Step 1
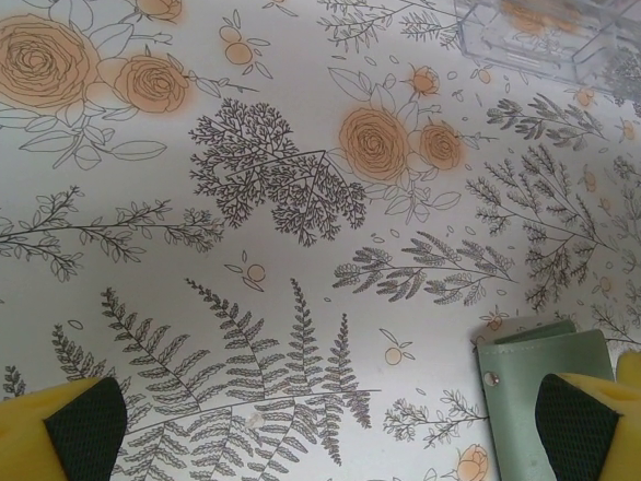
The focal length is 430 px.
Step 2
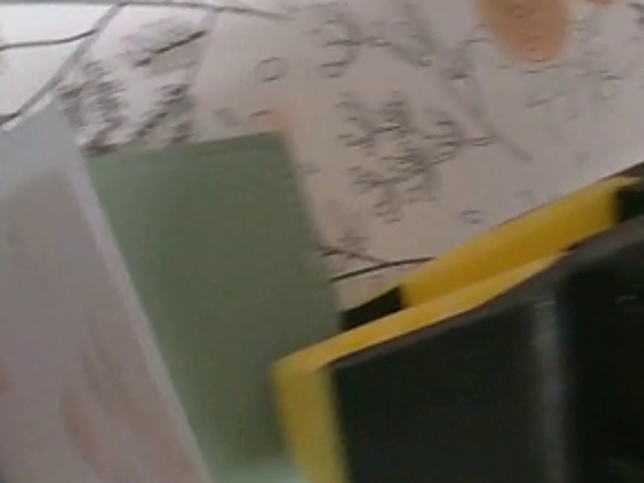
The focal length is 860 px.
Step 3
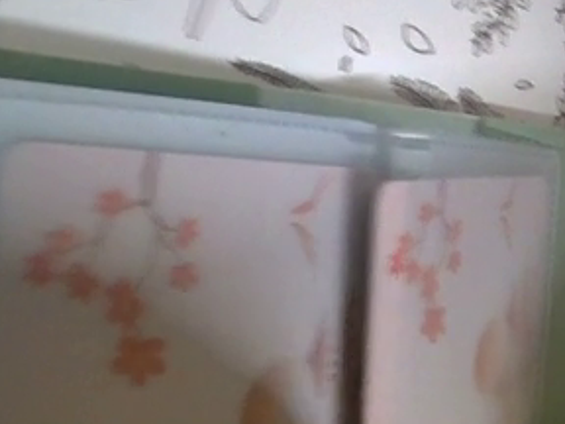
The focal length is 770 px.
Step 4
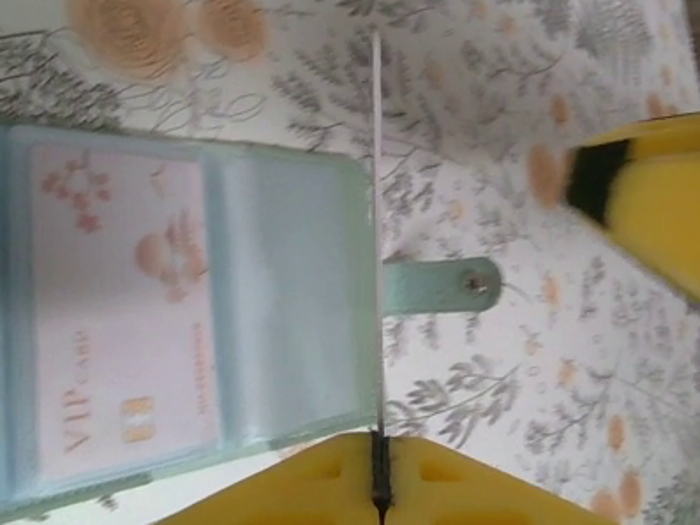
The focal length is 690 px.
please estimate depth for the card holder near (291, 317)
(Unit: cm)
Seen from the camera, the card holder near (291, 317) lies at a depth of 25.2 cm.
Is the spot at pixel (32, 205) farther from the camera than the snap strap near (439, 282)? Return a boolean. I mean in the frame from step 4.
False
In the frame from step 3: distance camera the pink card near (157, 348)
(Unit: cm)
The range from the camera to the pink card near (157, 348) is 7.9 cm.
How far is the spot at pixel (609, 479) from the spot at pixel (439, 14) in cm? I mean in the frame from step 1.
Straight-line distance, the spot at pixel (609, 479) to the spot at pixel (439, 14): 25.6 cm.
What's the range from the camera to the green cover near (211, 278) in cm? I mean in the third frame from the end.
The photo places the green cover near (211, 278) at a depth of 16.6 cm.
